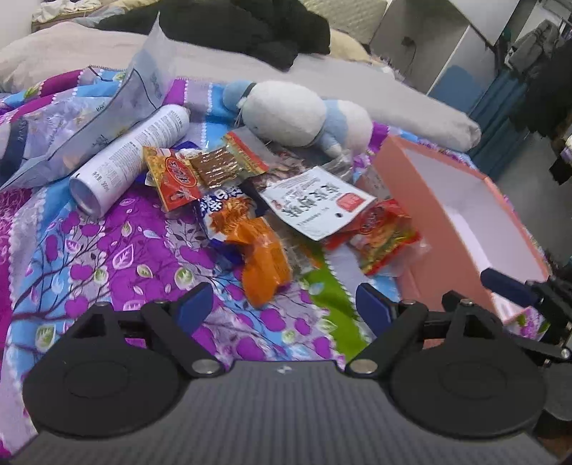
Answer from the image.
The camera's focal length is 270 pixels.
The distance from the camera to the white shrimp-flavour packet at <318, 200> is 32.3 centimeters.
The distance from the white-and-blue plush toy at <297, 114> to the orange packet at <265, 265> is 23.6 centimeters.
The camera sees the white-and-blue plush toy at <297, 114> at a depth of 37.3 centimeters.
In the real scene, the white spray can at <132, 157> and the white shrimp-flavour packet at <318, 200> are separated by 22.8 centimeters, point to point.
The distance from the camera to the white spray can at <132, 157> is 26.5 centimeters.
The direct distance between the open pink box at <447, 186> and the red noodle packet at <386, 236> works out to 28.1 centimeters.
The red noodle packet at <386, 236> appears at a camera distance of 32.6 centimeters.
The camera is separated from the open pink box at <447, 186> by 48.6 centimeters.
